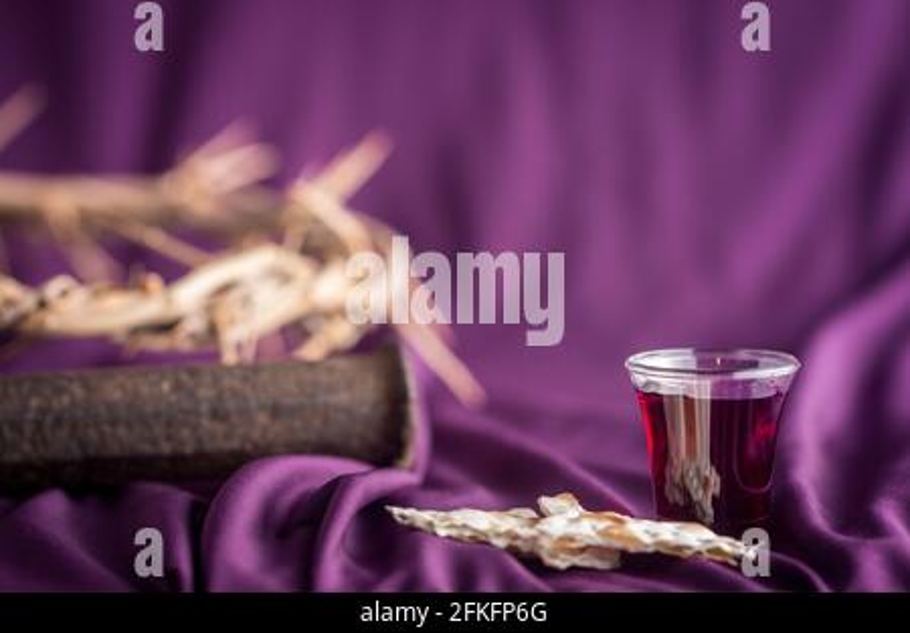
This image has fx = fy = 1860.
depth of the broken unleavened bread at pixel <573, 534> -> I'd estimate 36.5 centimetres.
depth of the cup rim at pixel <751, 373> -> I'd estimate 37.6 centimetres.
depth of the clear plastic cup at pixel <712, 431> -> I'd estimate 38.0 centimetres.
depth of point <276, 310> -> I'd estimate 48.3 centimetres.
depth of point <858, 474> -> I'd estimate 42.4 centimetres.
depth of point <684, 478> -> I'd estimate 38.3 centimetres.
